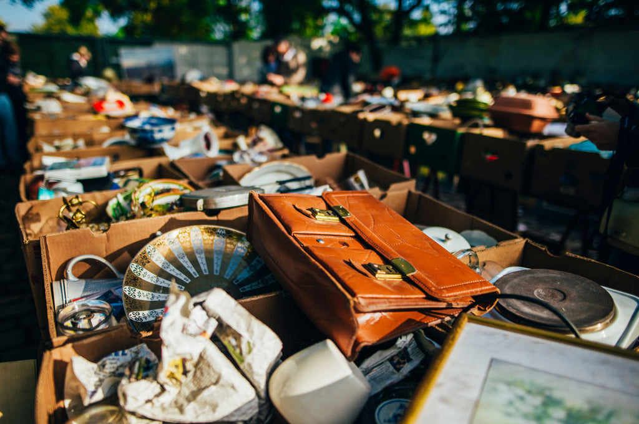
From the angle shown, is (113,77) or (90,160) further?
(113,77)

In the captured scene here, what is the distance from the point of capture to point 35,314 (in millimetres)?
2561

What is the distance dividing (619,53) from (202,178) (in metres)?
11.9

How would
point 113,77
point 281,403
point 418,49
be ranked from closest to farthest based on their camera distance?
point 281,403 → point 113,77 → point 418,49

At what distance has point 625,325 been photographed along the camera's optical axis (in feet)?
3.69

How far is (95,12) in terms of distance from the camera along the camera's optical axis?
2431cm

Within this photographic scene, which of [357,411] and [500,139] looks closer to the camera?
[357,411]

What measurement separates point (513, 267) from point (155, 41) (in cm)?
1713

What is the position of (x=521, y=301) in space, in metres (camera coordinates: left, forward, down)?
(-0.62, 1.18, 0.28)

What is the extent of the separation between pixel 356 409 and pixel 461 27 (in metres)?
20.8

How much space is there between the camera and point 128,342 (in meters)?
1.13

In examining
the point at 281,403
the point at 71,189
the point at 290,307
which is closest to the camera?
the point at 281,403

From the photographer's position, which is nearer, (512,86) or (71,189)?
(71,189)

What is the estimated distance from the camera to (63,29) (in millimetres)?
50812

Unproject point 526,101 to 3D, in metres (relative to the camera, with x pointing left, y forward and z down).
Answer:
(-1.62, 3.02, -0.86)

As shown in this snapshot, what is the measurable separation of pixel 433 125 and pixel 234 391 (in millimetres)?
2918

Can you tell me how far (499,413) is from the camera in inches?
30.5

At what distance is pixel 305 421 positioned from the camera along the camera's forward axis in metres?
0.96

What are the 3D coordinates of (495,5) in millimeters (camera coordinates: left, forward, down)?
(-7575, 16562, -8862)

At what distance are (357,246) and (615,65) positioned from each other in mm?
12450

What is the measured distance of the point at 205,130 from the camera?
3.16 metres

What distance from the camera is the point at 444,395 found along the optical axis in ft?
2.62

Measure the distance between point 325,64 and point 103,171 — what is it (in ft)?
45.5
